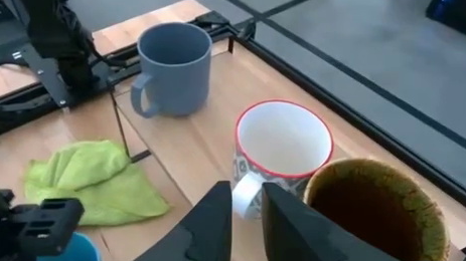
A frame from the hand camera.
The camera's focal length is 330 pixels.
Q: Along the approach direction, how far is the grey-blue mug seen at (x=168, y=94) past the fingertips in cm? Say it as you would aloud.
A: twenty-nine centimetres
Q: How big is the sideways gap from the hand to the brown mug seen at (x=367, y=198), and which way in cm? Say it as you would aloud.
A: eleven centimetres to the right
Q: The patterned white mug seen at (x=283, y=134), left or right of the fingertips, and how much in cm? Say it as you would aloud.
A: four centimetres to the right
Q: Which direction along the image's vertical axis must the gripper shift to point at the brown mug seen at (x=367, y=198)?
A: down
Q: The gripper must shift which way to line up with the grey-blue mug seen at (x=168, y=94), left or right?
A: left
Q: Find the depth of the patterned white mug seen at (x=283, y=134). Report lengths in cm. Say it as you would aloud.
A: twenty-nine centimetres
